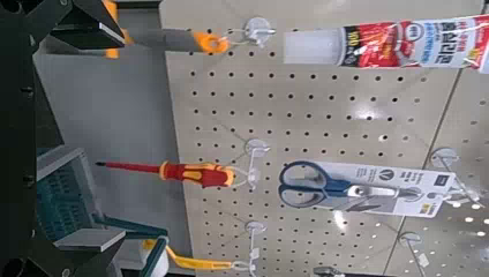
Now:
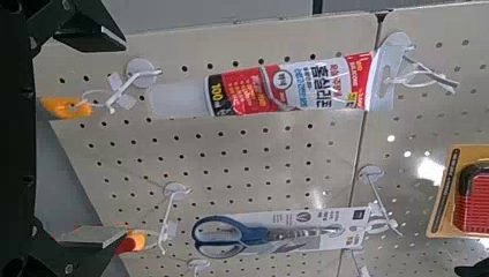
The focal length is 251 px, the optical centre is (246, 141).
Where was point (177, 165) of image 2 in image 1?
[263, 122]
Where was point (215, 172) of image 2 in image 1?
[296, 134]
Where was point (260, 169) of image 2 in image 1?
[338, 136]
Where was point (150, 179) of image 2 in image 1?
[236, 132]
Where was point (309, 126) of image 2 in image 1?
[394, 99]
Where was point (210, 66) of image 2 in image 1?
hidden
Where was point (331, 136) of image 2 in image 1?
[413, 113]
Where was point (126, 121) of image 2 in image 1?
[231, 74]
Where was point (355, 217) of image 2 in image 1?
[437, 183]
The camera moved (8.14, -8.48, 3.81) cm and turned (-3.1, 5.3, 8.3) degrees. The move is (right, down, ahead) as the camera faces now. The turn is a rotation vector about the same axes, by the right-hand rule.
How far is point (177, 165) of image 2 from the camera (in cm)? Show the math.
In image 1: (263, 122)
Lens distortion: small
With the camera's turn undone = (263, 122) rotated by (3.1, -5.3, -8.3) degrees = (236, 108)
Parallax in x = 236 - 177 = 59 px
Pixels from centre = 236 - 246 = -10 px
Depth = (focal length * move right - pixels from centre * move ahead) / parallax = (251 * 8.14 - (-10) * 3.81) / 59 = (2043.14 - (-38.1)) / 59 = 2081.24 / 59 = 35.3 cm
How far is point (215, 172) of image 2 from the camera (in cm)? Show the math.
In image 1: (296, 134)
Lens distortion: small
With the camera's turn undone = (296, 134) rotated by (3.1, -5.3, -8.3) degrees = (270, 115)
Parallax in y = 115 - 172 = -57 px
Pixels from centre = 115 - 141 = -26 px
Depth = (focal length * move down - pixels from centre * move ahead) / parallax = (251 * (-8.48) - (-26) * 3.81) / (-57) = (-2128.48 - (-99.06)) / (-57) = -2029.42 / (-57) = 35.6 cm
